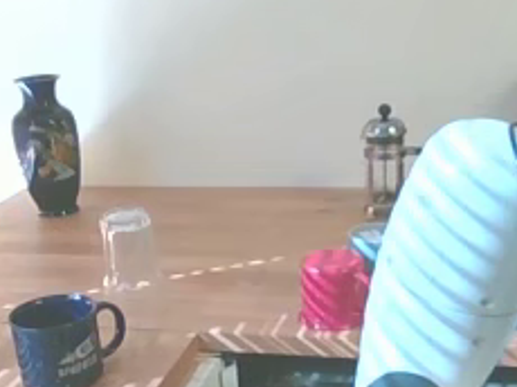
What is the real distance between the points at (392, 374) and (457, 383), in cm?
4.5
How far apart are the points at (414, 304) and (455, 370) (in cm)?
5.3
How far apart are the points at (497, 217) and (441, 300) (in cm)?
6.8
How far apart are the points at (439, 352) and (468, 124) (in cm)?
15.5
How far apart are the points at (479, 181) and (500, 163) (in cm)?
1.7
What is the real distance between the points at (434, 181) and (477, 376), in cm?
14.1
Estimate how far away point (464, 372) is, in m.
0.621
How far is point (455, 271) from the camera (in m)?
0.601
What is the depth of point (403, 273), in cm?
63.0
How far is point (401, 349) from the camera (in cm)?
62.4
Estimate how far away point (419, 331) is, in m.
0.620
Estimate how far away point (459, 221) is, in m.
0.591
